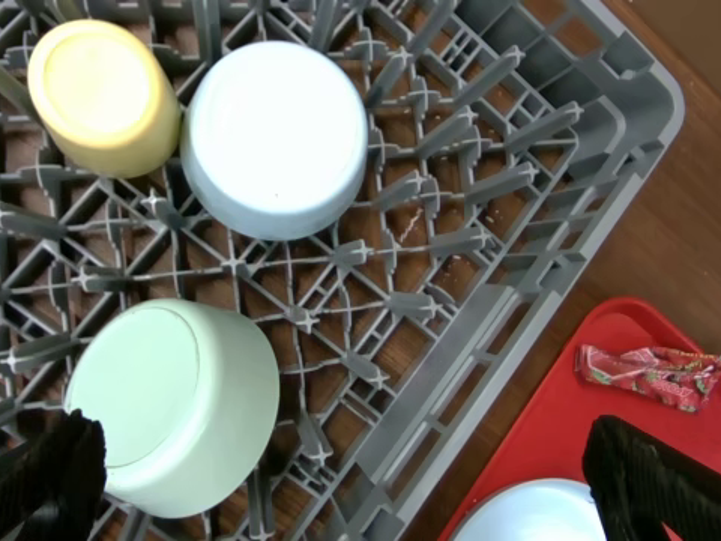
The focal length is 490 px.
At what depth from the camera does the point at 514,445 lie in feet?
1.297

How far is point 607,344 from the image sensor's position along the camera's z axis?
417mm

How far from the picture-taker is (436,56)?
375 millimetres

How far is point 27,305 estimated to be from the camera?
12.25 inches

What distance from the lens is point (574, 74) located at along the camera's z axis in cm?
35.9

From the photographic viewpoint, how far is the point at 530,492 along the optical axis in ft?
1.278

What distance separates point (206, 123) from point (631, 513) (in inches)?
9.80

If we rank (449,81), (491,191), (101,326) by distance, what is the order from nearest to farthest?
(101,326), (491,191), (449,81)

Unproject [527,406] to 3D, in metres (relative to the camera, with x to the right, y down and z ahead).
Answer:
(0.134, 0.110, 0.396)

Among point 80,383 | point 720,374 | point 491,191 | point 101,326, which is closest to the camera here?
point 80,383

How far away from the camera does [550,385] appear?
0.405 metres

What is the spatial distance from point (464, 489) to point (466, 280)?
164 millimetres

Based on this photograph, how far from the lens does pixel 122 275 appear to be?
0.315 meters

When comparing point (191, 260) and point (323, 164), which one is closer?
point (323, 164)

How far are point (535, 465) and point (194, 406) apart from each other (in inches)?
11.64

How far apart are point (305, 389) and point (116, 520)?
0.156m

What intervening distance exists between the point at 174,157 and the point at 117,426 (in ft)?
0.565

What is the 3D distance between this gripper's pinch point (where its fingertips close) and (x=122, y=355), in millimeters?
197

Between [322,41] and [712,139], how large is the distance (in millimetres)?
371

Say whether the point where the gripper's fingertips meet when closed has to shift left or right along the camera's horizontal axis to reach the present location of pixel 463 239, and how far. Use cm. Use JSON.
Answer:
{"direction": "right", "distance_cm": 7.0}

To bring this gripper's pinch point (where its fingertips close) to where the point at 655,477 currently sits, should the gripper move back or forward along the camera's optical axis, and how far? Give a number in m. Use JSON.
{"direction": "back", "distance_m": 0.020}

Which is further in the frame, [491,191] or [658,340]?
[658,340]

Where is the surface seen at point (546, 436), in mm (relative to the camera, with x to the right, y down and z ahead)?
(151, 136, 402)

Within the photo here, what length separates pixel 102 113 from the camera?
21.8cm

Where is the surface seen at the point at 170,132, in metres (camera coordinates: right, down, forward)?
(-0.102, -0.074, 0.258)

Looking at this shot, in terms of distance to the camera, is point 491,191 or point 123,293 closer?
point 123,293

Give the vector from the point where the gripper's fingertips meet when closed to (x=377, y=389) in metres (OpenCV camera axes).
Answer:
(0.016, 0.048, 0.241)
